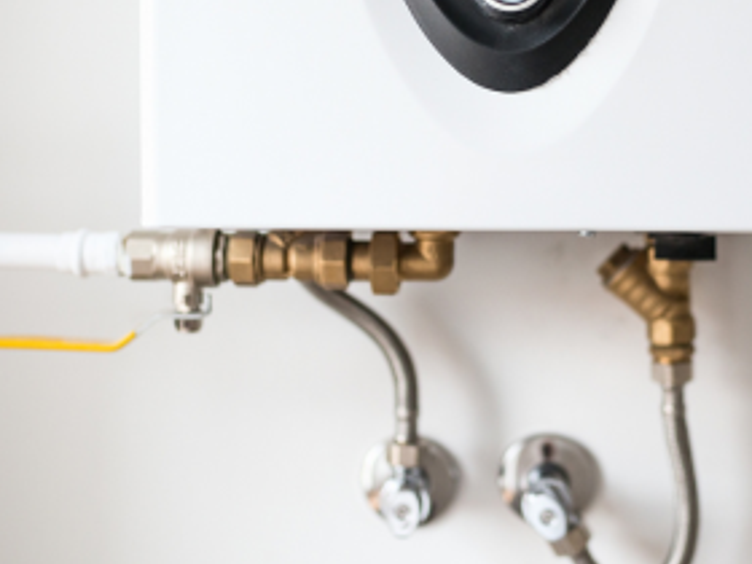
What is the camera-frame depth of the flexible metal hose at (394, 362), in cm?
61.0
